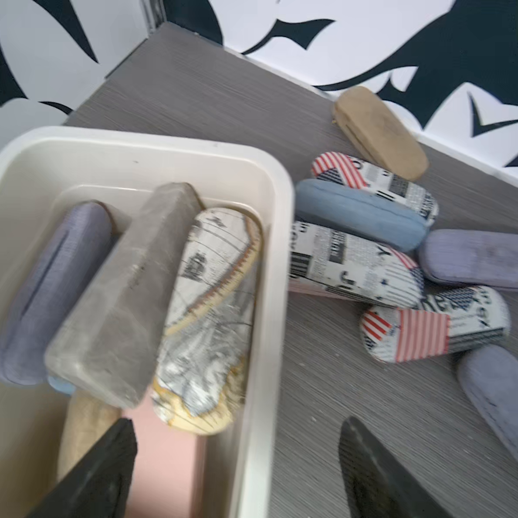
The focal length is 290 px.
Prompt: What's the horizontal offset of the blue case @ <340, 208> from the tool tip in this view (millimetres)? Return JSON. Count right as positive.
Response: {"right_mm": 110}

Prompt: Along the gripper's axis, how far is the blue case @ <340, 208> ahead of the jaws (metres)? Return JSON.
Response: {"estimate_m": 0.266}

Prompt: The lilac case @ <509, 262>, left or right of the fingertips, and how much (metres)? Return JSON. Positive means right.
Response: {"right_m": 0.300}

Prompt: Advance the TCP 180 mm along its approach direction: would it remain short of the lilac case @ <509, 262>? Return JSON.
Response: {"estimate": true}

